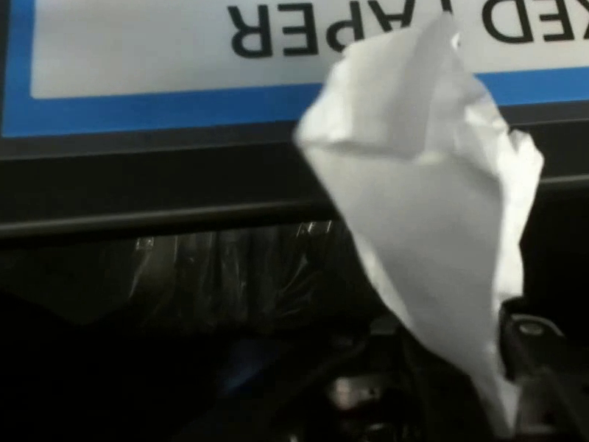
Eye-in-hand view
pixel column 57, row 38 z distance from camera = 15.6 cm
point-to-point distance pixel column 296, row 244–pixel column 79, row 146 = 37.5 cm
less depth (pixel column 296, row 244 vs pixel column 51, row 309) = Pixel column 51, row 309
